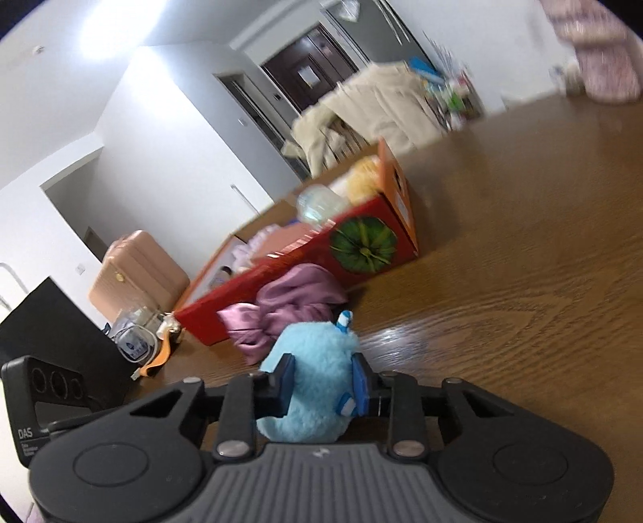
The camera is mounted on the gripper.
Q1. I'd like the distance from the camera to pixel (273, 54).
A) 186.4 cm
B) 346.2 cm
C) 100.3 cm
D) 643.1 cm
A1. B)

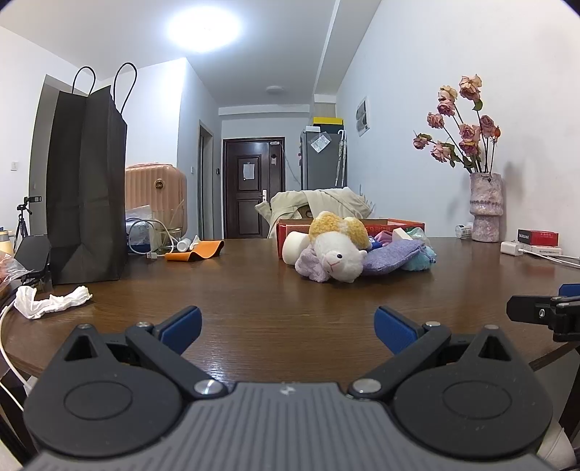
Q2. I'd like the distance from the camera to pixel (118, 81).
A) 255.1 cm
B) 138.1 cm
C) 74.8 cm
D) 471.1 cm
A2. A)

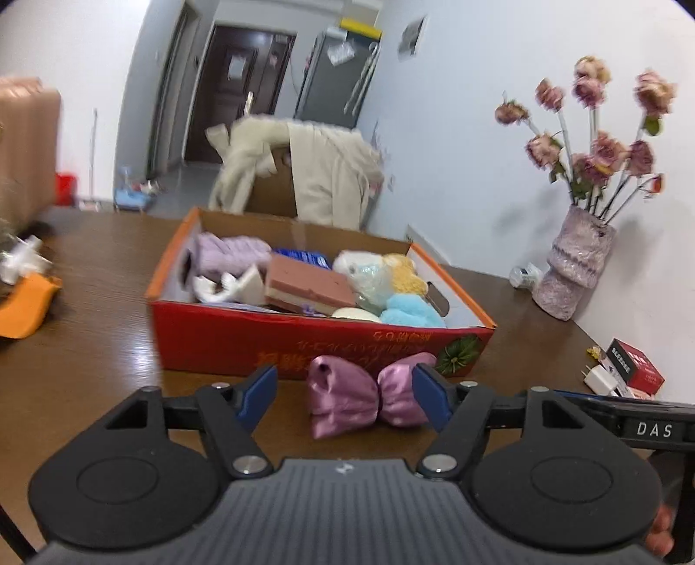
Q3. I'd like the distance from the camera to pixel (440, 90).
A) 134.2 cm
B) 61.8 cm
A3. A)

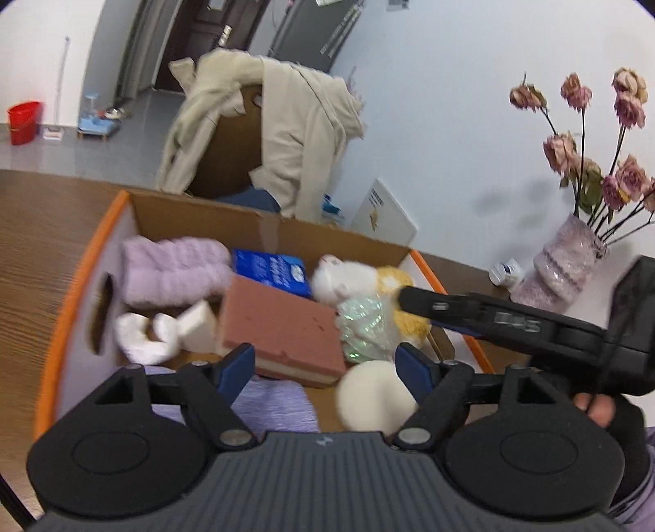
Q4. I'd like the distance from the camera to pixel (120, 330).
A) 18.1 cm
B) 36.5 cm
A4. A)

